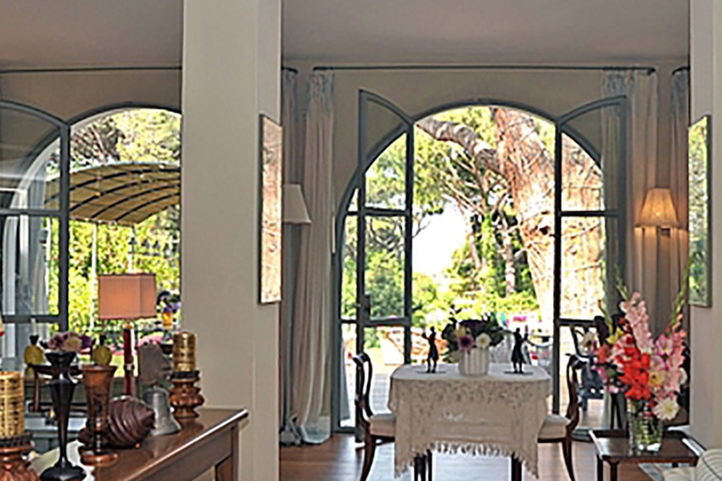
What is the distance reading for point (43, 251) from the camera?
945cm

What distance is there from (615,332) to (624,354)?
1.40 feet

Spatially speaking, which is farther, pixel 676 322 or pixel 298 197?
pixel 298 197

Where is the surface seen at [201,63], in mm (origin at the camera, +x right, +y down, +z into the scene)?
(-681, -761, 4693)

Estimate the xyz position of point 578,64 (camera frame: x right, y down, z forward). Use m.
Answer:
(1.79, -1.45, 8.62)

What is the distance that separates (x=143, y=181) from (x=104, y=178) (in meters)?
0.43

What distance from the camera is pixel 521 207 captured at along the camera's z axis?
12268mm

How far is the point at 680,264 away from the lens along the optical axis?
838 cm

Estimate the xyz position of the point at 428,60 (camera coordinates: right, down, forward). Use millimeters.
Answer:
(557, -1469, 8726)

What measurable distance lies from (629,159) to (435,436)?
11.4ft

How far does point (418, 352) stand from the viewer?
1136cm

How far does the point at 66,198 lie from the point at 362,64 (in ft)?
9.27

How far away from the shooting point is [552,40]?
7.82 meters

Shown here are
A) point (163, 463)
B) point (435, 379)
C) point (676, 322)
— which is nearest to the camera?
point (163, 463)

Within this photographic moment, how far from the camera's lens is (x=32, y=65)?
930 centimetres

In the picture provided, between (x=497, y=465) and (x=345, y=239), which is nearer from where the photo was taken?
(x=497, y=465)

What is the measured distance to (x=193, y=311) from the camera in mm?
4638

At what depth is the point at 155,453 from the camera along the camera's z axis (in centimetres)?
320

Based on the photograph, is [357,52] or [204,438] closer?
[204,438]

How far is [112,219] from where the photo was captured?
12556 mm

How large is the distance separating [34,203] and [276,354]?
5305 millimetres

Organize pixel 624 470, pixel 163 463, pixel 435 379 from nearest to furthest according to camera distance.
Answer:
1. pixel 163 463
2. pixel 435 379
3. pixel 624 470

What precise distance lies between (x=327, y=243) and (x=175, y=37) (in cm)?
199
